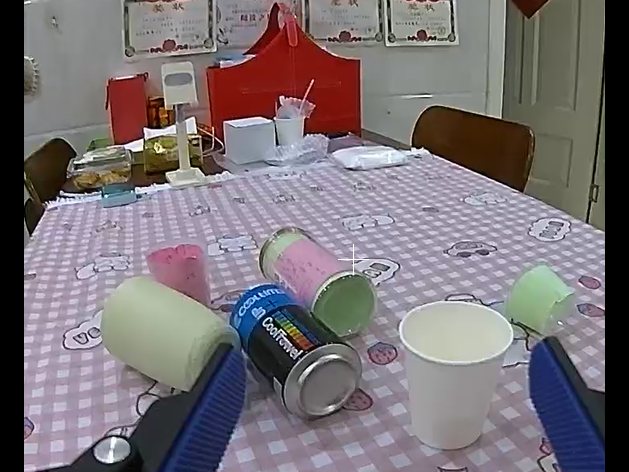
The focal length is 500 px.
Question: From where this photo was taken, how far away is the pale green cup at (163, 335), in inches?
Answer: 14.4 inches from the camera.

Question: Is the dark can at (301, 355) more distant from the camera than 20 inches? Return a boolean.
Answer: False

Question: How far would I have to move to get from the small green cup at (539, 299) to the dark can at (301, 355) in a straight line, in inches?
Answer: I get 9.0 inches.

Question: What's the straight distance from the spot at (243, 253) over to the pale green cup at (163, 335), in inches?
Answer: About 11.5 inches.

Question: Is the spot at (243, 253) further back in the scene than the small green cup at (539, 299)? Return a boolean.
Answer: True

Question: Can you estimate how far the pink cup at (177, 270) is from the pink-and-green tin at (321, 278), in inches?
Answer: It comes to 5.7 inches.

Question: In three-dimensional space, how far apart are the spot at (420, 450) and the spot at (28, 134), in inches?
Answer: They're about 54.9 inches apart.

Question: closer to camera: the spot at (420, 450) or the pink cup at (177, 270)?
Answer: Should be the spot at (420, 450).

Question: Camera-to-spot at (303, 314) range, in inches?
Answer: 15.0 inches, roughly.

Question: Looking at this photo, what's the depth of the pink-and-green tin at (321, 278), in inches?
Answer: Roughly 17.3 inches.

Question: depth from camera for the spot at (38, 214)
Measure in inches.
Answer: Its depth is about 34.5 inches.

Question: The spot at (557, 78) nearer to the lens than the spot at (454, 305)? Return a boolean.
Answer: False

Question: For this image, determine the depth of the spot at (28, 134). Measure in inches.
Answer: Roughly 50.1 inches.

